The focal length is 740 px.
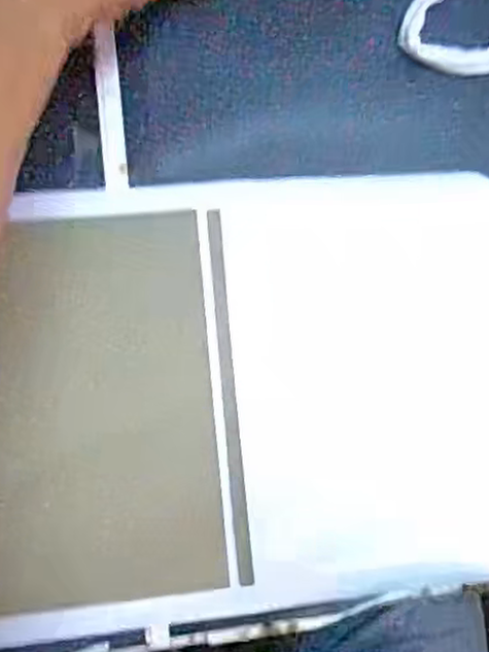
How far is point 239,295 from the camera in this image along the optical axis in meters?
0.470

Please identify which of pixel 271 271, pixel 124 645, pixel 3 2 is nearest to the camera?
pixel 3 2

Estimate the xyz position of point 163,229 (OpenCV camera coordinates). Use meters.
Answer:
(-0.052, -0.062, 0.473)

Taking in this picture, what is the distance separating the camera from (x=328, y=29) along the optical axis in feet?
1.627

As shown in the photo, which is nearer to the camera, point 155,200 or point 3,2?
point 3,2

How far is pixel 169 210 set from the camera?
1.564ft

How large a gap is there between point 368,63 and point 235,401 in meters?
0.250

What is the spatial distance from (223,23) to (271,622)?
1.260 feet

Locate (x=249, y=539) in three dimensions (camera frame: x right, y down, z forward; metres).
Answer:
(0.003, 0.129, 0.446)

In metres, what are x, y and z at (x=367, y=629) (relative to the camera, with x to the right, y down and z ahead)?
(0.081, 0.200, 0.483)

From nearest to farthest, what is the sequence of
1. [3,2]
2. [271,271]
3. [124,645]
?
1. [3,2]
2. [124,645]
3. [271,271]

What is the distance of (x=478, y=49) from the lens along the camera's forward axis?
0.501 metres

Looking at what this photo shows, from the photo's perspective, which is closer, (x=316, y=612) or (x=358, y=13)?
(x=316, y=612)

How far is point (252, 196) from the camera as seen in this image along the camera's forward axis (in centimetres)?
48.4

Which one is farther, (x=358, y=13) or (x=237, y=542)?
(x=358, y=13)

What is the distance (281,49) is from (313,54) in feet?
0.073

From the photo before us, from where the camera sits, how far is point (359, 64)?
0.503 meters

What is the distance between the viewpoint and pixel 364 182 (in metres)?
0.492

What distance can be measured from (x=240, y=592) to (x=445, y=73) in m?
0.368

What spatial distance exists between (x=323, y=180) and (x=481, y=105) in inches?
4.93

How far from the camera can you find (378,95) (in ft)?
1.670

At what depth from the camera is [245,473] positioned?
45.3cm

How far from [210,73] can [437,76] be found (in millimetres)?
157
